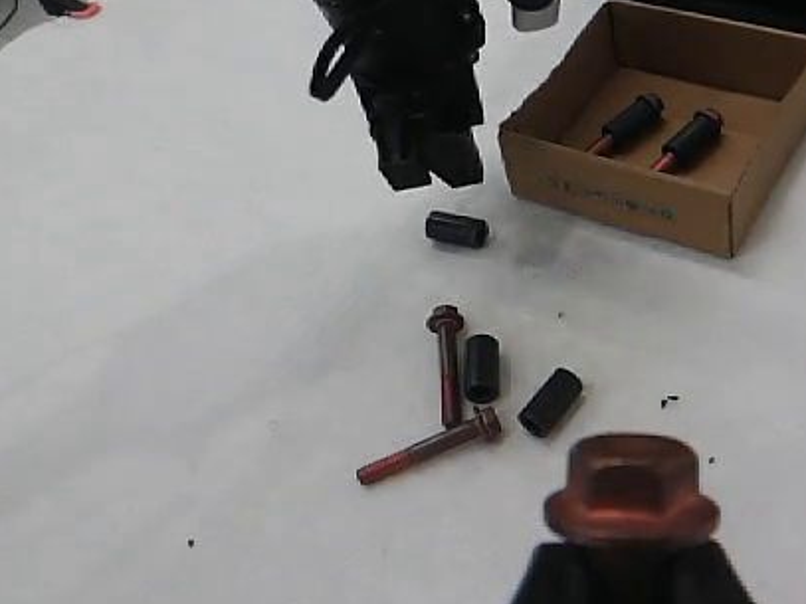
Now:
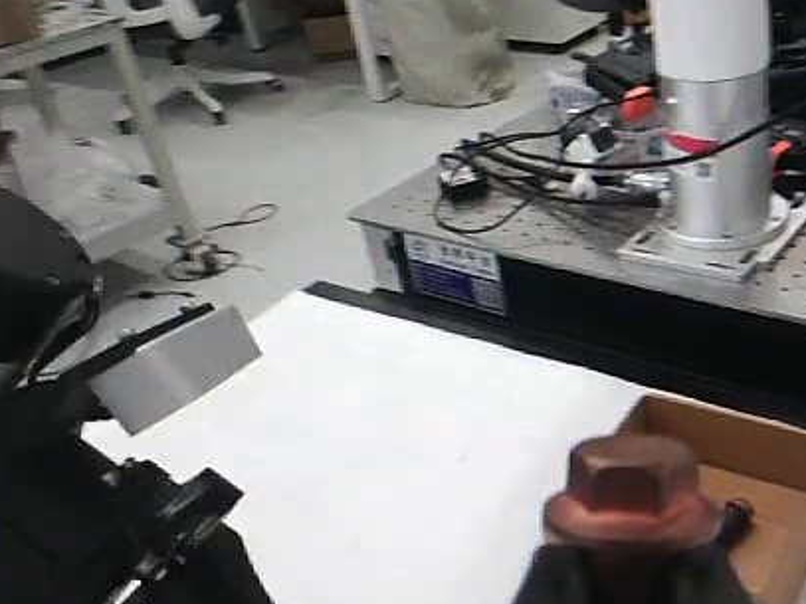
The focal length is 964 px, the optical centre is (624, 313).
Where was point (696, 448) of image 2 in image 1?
[660, 58]
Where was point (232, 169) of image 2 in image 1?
out of view
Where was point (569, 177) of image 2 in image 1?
out of view
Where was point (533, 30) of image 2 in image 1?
out of view
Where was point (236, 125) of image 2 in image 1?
out of view
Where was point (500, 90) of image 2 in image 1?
out of view
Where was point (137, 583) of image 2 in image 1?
moved
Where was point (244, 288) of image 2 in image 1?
out of view
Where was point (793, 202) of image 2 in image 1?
out of view
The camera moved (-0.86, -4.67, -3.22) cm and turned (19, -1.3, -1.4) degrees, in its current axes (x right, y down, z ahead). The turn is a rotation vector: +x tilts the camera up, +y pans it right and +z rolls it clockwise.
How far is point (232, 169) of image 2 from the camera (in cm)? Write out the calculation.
In image 1: out of view, so can't triangulate
Estimated depth ~ 290.7 cm
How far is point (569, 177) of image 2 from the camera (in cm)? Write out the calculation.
In image 1: out of view, so can't triangulate
Estimated depth ~ 94.9 cm
